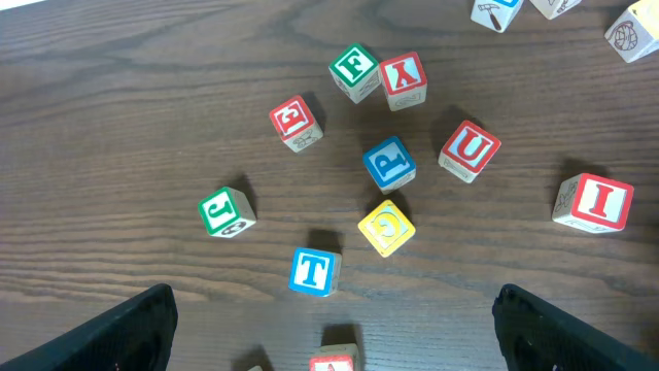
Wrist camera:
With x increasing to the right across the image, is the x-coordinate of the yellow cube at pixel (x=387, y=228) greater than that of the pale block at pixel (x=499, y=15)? no
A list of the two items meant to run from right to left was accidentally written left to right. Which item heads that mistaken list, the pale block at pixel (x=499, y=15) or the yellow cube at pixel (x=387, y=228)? the yellow cube
